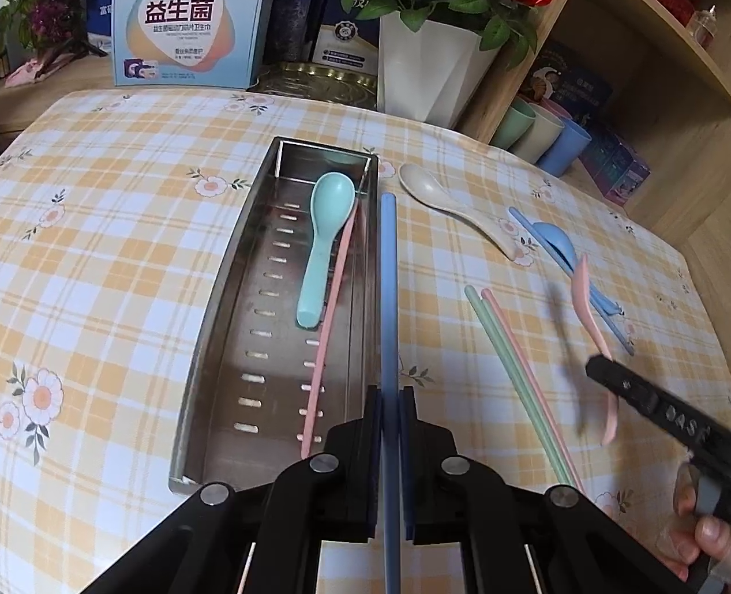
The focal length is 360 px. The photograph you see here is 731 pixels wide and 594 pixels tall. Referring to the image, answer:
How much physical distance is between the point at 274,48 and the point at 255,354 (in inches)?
23.03

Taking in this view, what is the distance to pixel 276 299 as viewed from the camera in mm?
243

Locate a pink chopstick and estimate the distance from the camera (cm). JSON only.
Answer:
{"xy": [327, 324], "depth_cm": 23.8}

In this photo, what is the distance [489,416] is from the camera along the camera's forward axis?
0.231m

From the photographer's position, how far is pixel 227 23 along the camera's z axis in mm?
380

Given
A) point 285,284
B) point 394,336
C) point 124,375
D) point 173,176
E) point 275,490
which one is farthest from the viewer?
point 173,176

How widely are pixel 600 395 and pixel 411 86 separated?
0.428 m

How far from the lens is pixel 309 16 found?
486 mm

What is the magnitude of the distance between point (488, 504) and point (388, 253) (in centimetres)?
11.1

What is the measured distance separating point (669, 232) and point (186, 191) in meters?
0.821

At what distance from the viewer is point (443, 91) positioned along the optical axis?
0.405m

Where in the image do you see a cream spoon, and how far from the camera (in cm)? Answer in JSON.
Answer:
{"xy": [454, 209], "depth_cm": 34.6}

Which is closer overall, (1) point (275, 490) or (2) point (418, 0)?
(1) point (275, 490)

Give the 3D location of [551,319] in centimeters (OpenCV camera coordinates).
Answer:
(17.7, 2.1, 30.4)

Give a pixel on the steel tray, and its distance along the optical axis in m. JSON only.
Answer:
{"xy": [206, 324], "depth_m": 0.176}

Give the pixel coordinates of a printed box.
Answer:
[188,18]

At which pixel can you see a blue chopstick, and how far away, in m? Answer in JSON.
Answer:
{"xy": [388, 290], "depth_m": 0.145}

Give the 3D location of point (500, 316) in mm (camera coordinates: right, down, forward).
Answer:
(113, 16, 282)

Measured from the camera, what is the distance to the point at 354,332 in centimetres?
23.9

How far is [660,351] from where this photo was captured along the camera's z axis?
332 millimetres

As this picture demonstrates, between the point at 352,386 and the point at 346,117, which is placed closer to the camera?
the point at 352,386

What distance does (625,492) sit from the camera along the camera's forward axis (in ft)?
0.696

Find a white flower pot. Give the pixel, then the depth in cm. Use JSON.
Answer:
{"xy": [426, 71], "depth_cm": 38.1}
